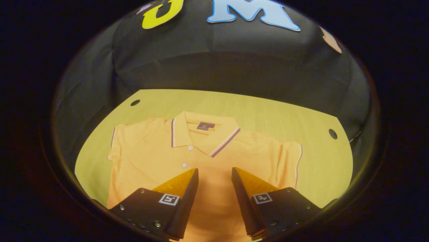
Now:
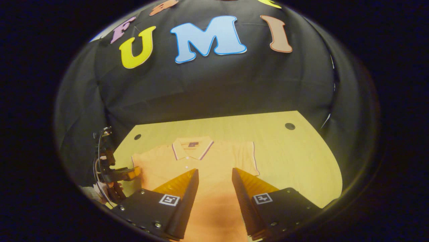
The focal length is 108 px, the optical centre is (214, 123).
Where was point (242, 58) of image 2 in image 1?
[295, 34]
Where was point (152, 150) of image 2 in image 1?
[143, 124]
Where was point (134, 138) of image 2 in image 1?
[131, 104]
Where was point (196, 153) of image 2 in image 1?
[208, 144]
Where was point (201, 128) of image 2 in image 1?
[223, 105]
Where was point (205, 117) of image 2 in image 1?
[232, 93]
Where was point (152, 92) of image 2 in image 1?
[168, 51]
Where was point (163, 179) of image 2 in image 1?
[140, 177]
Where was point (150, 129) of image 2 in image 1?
[154, 95]
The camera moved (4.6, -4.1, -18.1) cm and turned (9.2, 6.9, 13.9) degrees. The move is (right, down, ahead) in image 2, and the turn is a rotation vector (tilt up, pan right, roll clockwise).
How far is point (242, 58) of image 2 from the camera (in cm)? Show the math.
Same point in image 1: (295, 34)
Lens distortion: too large to triangulate
Depth ≈ 43.1 cm
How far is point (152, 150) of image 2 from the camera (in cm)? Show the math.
Same point in image 1: (143, 124)
Lens distortion: too large to triangulate
Depth ≈ 42.0 cm
